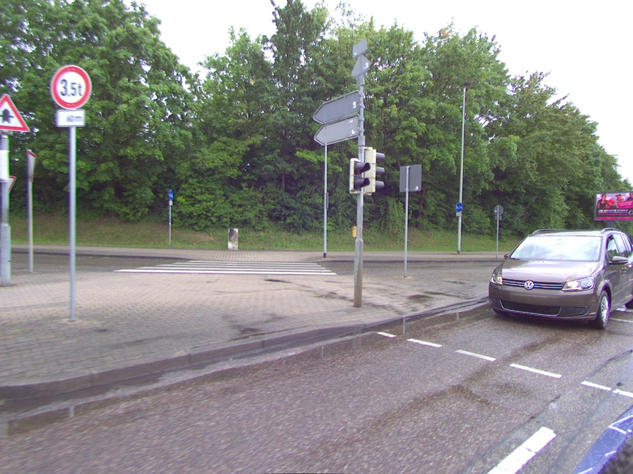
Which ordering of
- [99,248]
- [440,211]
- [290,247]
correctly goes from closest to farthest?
[99,248], [290,247], [440,211]

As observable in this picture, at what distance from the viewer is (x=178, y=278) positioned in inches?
392

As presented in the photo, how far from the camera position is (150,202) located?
79.3 ft

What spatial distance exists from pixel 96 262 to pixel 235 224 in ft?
38.7

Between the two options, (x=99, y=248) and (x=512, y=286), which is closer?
(x=512, y=286)

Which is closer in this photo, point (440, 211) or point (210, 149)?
point (210, 149)

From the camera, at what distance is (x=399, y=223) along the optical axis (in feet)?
93.6

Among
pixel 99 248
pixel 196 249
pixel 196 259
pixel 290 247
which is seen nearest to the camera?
pixel 196 259

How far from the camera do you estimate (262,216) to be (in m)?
25.4

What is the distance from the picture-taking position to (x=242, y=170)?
28.4 meters

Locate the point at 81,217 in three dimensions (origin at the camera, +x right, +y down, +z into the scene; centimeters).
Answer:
(-1457, -115, 2391)

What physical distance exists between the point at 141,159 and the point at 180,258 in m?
9.55

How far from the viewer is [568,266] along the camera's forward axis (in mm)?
6537

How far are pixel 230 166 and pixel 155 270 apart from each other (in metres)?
17.2

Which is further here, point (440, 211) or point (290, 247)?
point (440, 211)

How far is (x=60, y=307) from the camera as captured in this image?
247 inches

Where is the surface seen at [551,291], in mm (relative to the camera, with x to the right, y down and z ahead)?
(3735, 840, 6366)

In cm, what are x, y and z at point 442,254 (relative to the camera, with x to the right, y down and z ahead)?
(716, 97, 2255)

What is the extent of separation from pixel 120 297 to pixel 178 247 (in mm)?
13899

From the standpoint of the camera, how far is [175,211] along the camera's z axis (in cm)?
2430

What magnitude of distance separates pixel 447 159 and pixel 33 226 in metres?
26.3

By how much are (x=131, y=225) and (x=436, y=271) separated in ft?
60.3

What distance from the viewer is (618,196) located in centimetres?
3949
